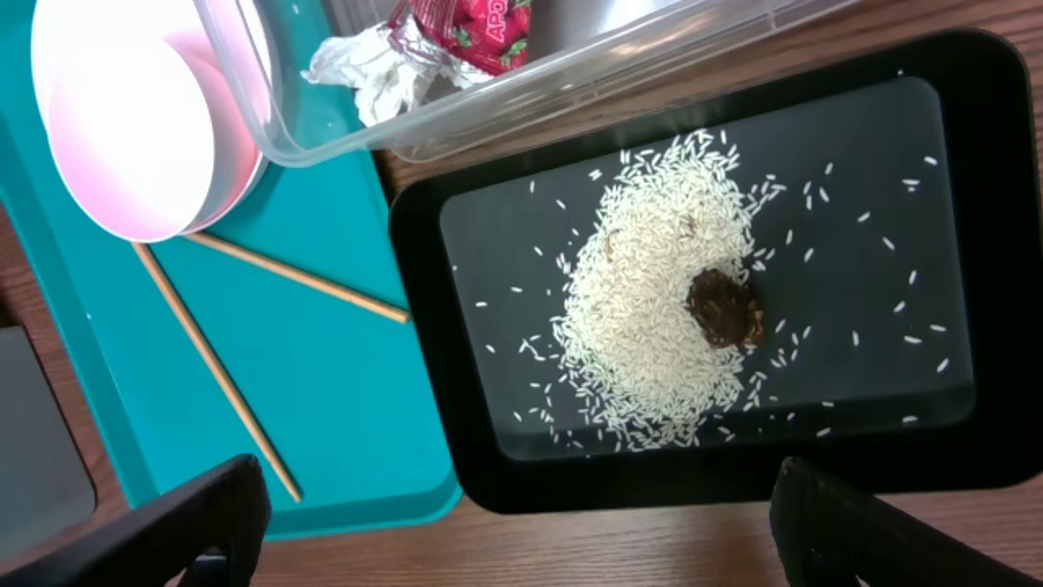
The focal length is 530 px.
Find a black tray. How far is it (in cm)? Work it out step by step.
Pixel: (913, 426)
Endpoints: (705, 104), (737, 500)
Apparent size = √((737 − 705)² + (500 − 104)²) = 397 px
True size ≈ 19.4 cm
Depth = focal length × true size / apparent size = 530 × 19.4 / 397 = 25.9 cm
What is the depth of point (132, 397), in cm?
41.1
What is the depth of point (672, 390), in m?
0.288
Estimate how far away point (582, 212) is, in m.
0.282
